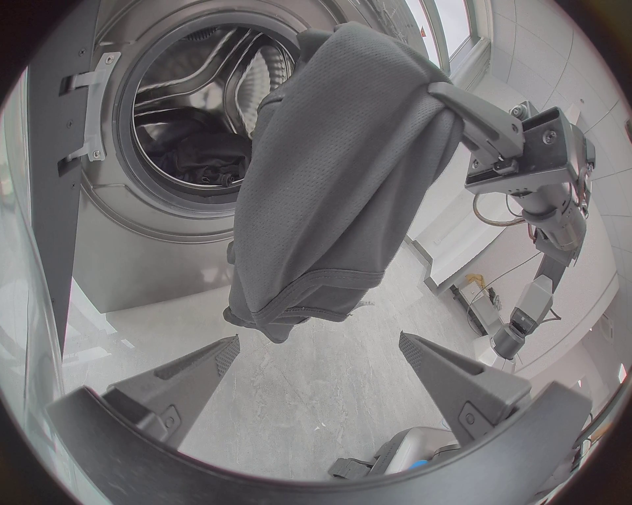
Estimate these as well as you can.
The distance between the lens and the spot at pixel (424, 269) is 193.1 cm.
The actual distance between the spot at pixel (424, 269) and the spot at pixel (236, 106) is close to 232.8 cm.
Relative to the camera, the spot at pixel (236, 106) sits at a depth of 35.1 cm.
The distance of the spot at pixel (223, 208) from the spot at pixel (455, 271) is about 194.6 cm.
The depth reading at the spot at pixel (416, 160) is 8.1 cm.
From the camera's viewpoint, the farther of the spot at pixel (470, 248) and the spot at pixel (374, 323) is the spot at pixel (470, 248).
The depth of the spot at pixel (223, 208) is 29.0 cm.
